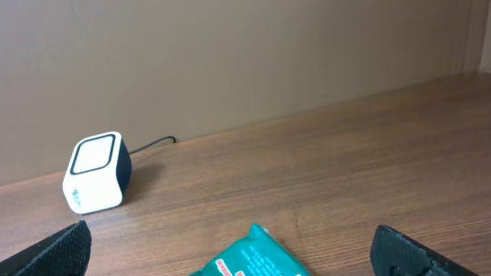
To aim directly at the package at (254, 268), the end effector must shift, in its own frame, down.
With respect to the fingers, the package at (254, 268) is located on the right.
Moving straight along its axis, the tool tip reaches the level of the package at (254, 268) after 12.0 centimeters.
